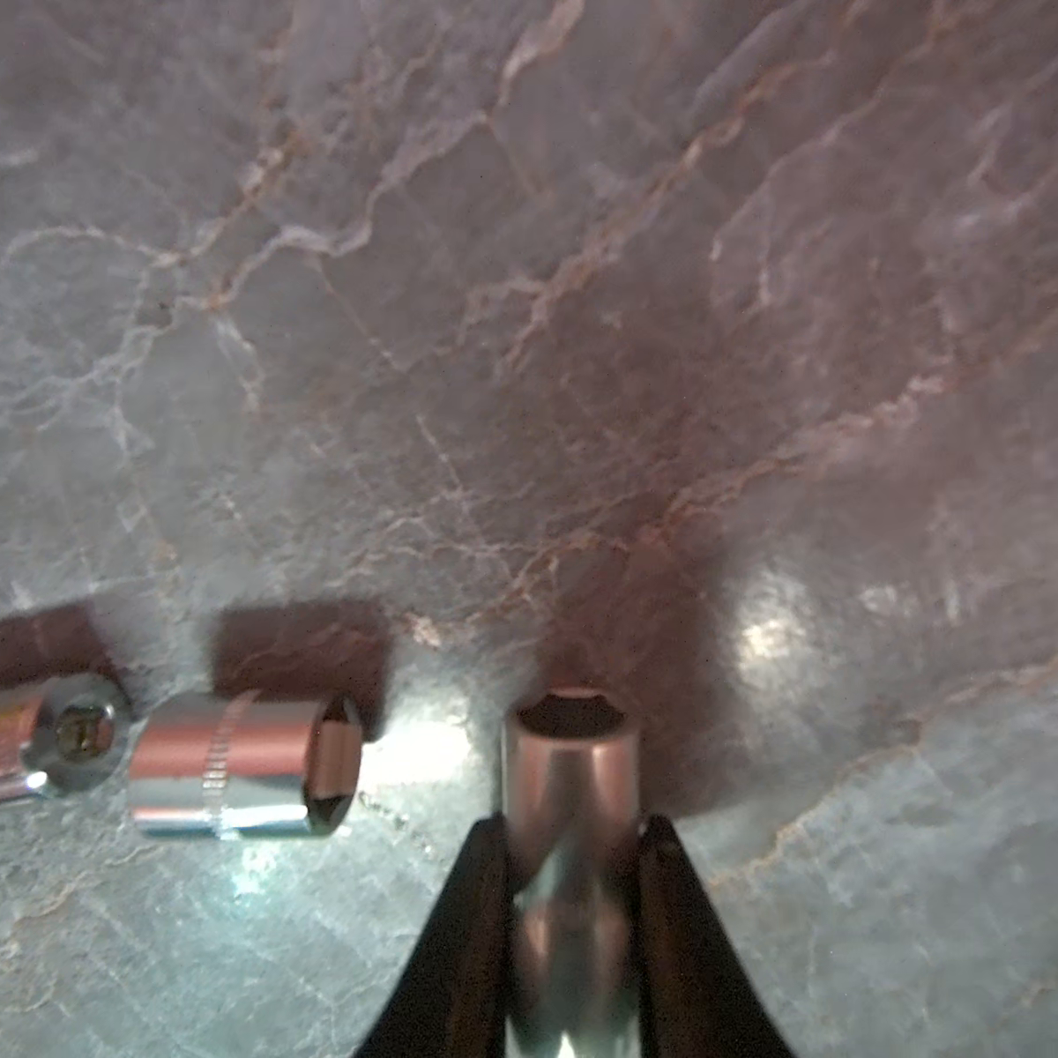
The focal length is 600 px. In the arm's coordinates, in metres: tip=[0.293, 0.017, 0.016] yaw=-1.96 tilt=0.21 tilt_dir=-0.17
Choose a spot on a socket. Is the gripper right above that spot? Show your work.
Socket: pixel (571, 760)
Spot straight below the gripper: (572, 861)
Offset right in the picture ≈ 0.000 m
Offset up in the picture ≈ 0.025 m
Picture right, in the arm's axes = (cos(yaw), sin(yaw)) = (cos(-1.96), sin(-1.96)) = (-0.379, -0.925)
Picture up, in the arm's axes = (-sin(yaw), cos(yaw)) = (0.925, -0.379)
Move = offset right × picture right + offset up × picture up = 0.000 × (-0.379, -0.925) + 0.025 × (0.925, -0.379) = (0.023, -0.009) m
Goal = tip + move = (0.293, 0.017) + (0.023, -0.009) = (0.316, 0.008) m
Length of the move = √(0.023² + (-0.009)²) = 0.025 m
Lined up (within 0.02 m)? 0.025 ≥ 0.02, so no
